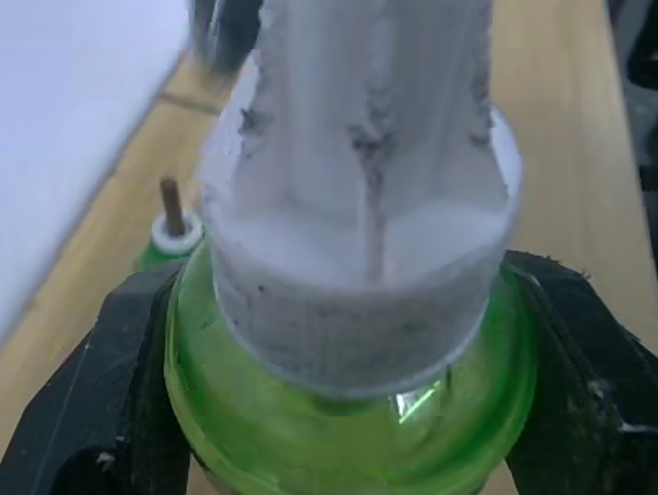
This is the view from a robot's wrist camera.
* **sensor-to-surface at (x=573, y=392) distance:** 70mm.
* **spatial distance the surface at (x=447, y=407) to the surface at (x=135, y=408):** 32mm.
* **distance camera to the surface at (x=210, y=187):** 62mm.
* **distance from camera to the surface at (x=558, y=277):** 83mm.
